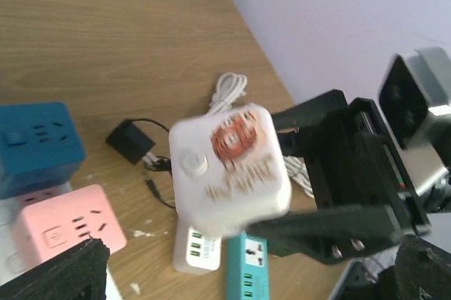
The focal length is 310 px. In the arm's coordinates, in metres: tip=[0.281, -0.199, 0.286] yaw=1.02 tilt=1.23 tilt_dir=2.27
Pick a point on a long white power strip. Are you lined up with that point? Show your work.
Long white power strip: at (11, 263)
Where the gripper would land if lowered vertically: below the image
Error right in the image ≈ -0.045 m
Error up in the image ≈ 0.045 m
Image right, in the arm's axes = (cos(yaw), sin(yaw)) = (cos(1.02), sin(1.02)) = (0.523, 0.852)
Image up, in the arm's axes = (-sin(yaw), cos(yaw)) = (-0.852, 0.523)
Move = error right × image right + error up × image up = -0.045 × (0.523, 0.852) + 0.045 × (-0.852, 0.523) = (-0.062, -0.015) m
Target = tip + move = (0.281, -0.199) + (-0.062, -0.015) = (0.219, -0.214) m
Length of the move = √((-0.062)² + (-0.015)²) = 0.064 m
Lined up (within 0.02 m)? 0.064 ≥ 0.02, so no
